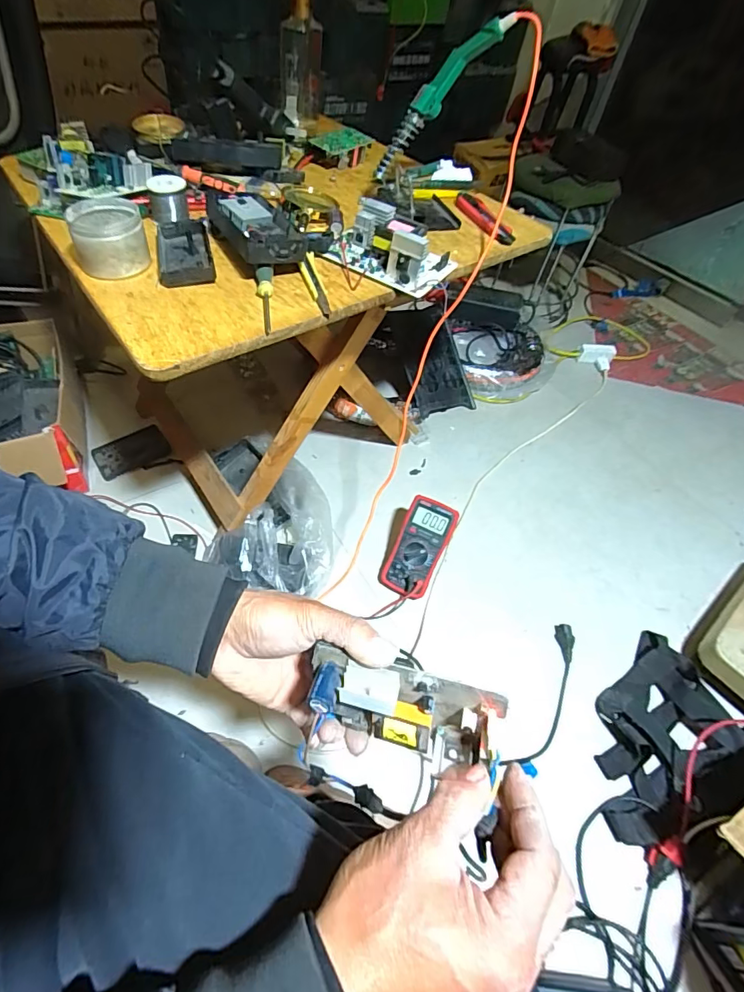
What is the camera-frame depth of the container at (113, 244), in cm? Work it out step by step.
Edges: (70, 238), (147, 238)
Actual size across the line of sight ≈ 9.3 cm
Size in pixels = 147 − 70 = 77 px
Focal length ≈ 480 px
Depth = focal length × actual size / size in pixels = 480 × 9.3 / 77 = 58.0 cm
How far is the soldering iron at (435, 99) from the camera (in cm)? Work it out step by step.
Edges: (514, 11), (374, 177)
Actual size across the line of sight ≈ 30.2 cm
Size in pixels = √((514 − 374)² + (177 − 11)²) = 217 px
Depth = focal length × actual size / size in pixels = 480 × 30.2 / 217 = 66.8 cm
